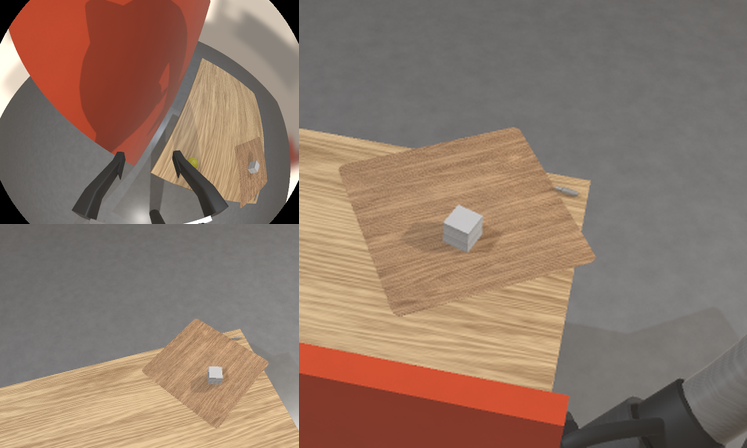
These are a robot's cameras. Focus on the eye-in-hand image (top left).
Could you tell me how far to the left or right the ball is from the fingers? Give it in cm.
right 12.2 cm
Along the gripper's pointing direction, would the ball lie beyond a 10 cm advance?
no
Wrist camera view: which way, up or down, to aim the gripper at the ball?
down
